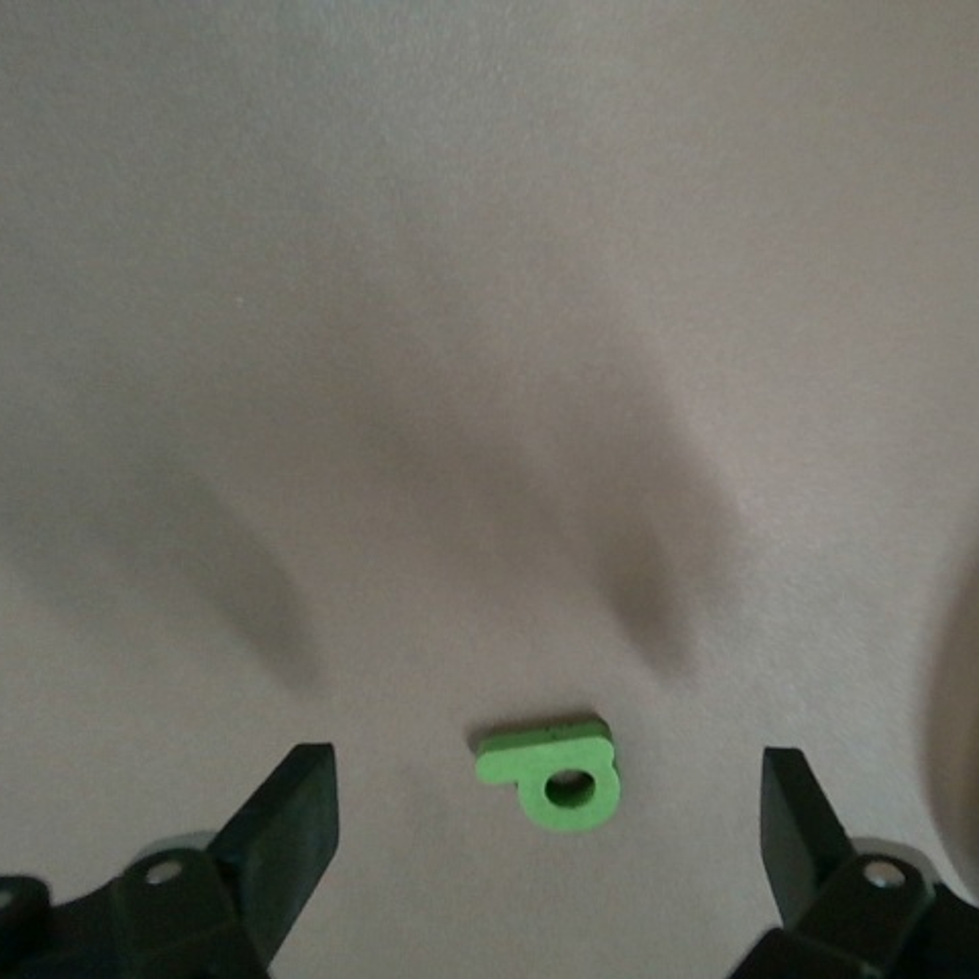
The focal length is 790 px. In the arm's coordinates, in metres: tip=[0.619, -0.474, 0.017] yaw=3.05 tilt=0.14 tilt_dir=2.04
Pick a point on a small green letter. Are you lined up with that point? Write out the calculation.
Small green letter: at (551, 771)
Spot straight below the gripper: (547, 764)
Error right in the image: about 0.000 m
Error up in the image: about -0.002 m
Image right, in the arm's axes = (cos(yaw), sin(yaw)) = (cos(3.05), sin(3.05)) = (-0.996, 0.091)
Image up, in the arm's axes = (-sin(yaw), cos(yaw)) = (-0.091, -0.996)
Move = error right * image right + error up * image up = 0.000 * (-0.996, 0.091) + (-0.002) * (-0.091, -0.996) = (0.000, 0.002) m
Goal = tip + move = (0.619, -0.474) + (0.000, 0.002) = (0.619, -0.472) m
Distance to move = sqrt(0.000^2 + 0.002^2) = 0.002 m
Lined up (within 0.02 m)? 0.002 < 0.02, so yes
